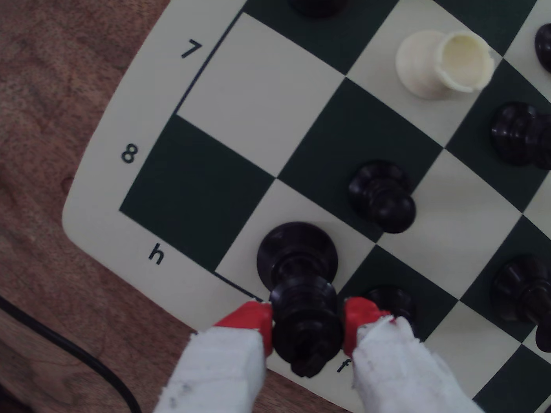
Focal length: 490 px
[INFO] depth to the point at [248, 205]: 145 mm
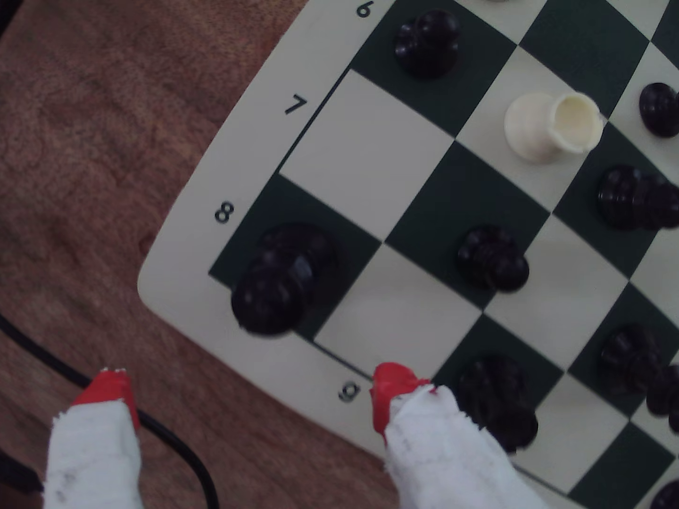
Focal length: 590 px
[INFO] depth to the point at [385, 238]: 164 mm
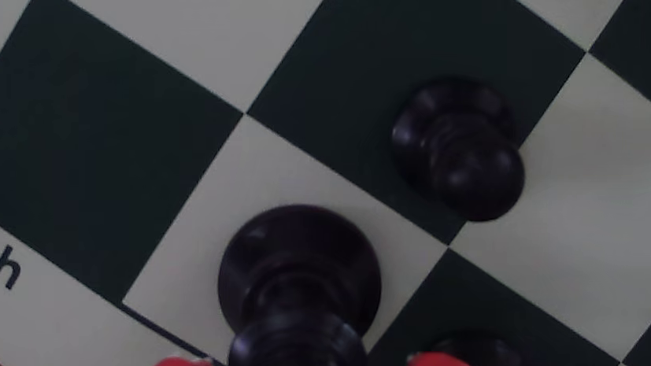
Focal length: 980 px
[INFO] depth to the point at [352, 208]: 144 mm
